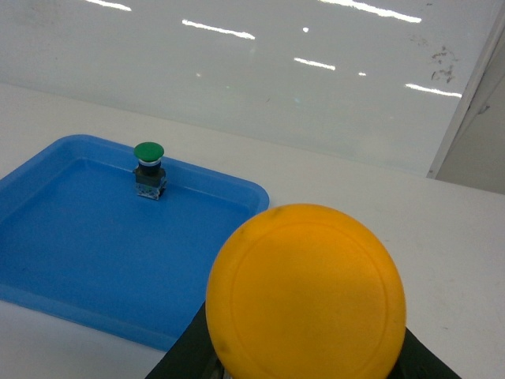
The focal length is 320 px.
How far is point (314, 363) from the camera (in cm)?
6.1
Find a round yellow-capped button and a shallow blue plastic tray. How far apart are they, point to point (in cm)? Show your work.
Round yellow-capped button: at (307, 290), depth: about 6.4 cm
Shallow blue plastic tray: at (78, 245), depth: about 36.3 cm
Difference across the image: about 21.8 cm
Depth difference = 36.3 - 6.4 = 29.9 cm
Straight-line distance = sqrt(difference across the image^2 + depth difference^2) = sqrt(21.8^2 + 29.9^2) = 37.0 cm
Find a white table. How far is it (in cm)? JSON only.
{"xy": [443, 237], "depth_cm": 50.2}
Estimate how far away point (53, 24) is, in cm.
57.9
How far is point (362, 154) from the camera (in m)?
0.63
